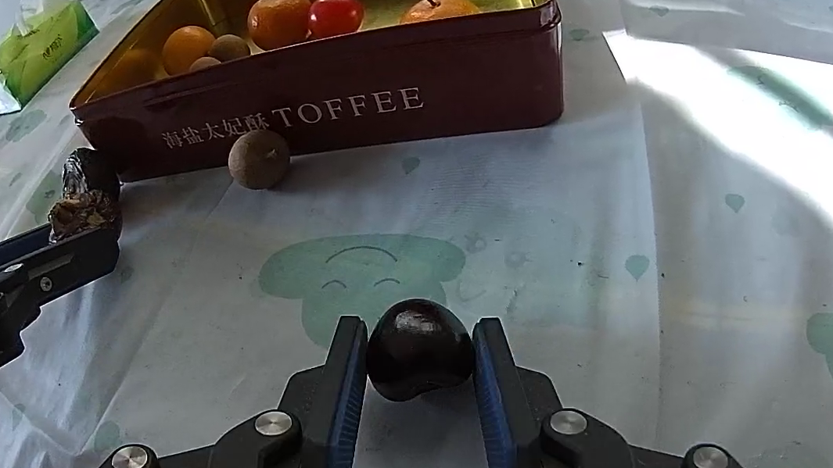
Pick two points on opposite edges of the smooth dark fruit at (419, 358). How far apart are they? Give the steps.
True size ≈ 2.3 cm
Edges: (402, 301), (429, 390)
Apparent size = √((429 - 402)² + (390 - 301)²) = 93 px
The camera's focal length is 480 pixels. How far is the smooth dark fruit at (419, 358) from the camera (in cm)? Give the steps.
Distance from the camera = focal length · true size / apparent size = 480 · 2.3 / 93 = 11.9 cm
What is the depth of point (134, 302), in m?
0.166
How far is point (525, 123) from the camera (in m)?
0.183
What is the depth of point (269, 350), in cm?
14.2
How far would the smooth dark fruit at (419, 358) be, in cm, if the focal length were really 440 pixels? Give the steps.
Distance from the camera = focal length · true size / apparent size = 440 · 2.3 / 93 = 10.9 cm
